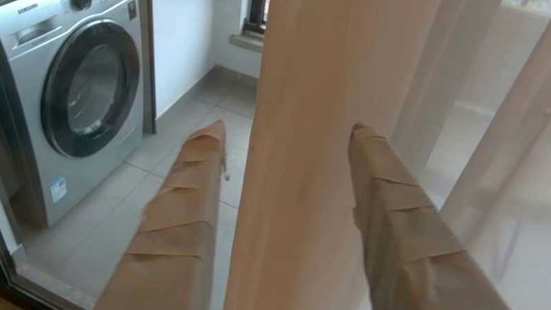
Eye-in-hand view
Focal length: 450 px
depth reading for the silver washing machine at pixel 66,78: 1.3m
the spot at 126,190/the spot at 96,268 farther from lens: the spot at 126,190
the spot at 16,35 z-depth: 1.1m
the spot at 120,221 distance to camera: 1.7m
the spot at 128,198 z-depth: 1.8m
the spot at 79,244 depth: 1.6m
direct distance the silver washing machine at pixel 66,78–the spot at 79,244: 0.6m
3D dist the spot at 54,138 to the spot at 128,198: 0.5m
